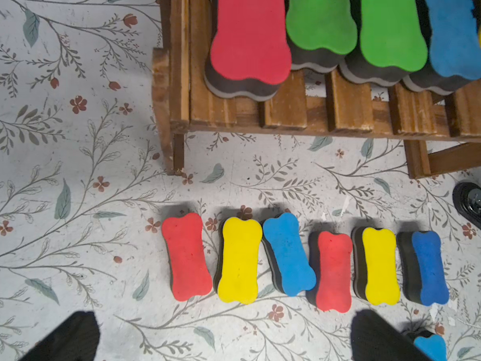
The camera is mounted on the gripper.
If you measured straight from the yellow eraser seen at (242, 232) to the blue eraser seen at (280, 228) with a ruler, what would you get?
A: 0.023 m
B: 0.039 m
C: 0.065 m
B
Find the true width of the yellow eraser seen at (242, 232).
A: 0.053 m
B: 0.022 m
C: 0.083 m
D: 0.034 m
D
Quick one: is the blue eraser seen at (280, 228) under 0.05 m wide?
A: Yes
B: No
A
camera to the blue eraser seen at (280, 228) distance pls
A: 0.265 m
B: 0.531 m
A
